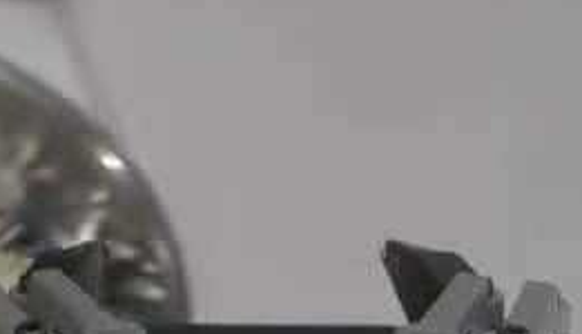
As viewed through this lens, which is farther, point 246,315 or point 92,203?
point 246,315

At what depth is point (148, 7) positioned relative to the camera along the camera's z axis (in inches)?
29.38

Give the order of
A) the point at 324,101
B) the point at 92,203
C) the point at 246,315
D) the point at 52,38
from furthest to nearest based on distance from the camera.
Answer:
1. the point at 52,38
2. the point at 246,315
3. the point at 324,101
4. the point at 92,203

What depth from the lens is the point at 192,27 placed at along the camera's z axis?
2.207 feet

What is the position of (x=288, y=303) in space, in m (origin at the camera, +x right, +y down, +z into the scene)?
(-0.004, 0.098, 0.548)

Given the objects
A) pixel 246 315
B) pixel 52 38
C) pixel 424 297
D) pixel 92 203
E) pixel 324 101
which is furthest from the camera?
pixel 52 38

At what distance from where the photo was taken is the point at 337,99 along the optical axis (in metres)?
0.521

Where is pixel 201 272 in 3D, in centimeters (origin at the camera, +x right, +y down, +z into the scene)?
(-7.9, 9.0, 64.0)

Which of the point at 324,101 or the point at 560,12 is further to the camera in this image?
the point at 324,101

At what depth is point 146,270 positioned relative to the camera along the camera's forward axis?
35.4 cm

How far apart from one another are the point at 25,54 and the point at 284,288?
1.384 ft

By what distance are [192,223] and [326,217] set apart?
17.1cm

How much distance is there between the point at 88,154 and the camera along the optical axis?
387 mm

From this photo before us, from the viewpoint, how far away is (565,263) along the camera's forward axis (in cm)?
38.9

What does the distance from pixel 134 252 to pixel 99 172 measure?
5.1 cm

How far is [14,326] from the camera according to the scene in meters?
0.148

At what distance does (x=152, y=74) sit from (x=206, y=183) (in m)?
0.153

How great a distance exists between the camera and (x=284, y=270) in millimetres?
554

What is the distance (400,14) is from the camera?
0.478 metres

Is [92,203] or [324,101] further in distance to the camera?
[324,101]

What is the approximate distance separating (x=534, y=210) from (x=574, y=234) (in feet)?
0.079

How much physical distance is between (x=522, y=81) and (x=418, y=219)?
10.6cm

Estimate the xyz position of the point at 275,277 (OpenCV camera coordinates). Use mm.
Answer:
(-14, 81, 563)
